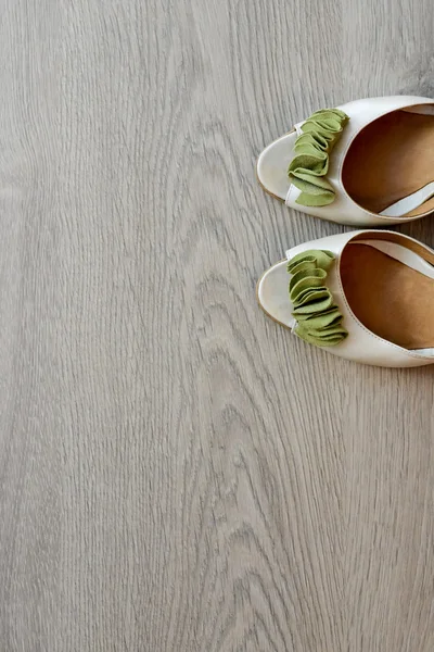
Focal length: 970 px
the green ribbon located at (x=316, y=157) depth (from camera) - 0.630 metres
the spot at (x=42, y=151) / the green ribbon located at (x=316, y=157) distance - 0.198 metres
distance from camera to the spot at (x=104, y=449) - 0.675 metres
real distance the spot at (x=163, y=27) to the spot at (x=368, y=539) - 0.385 metres
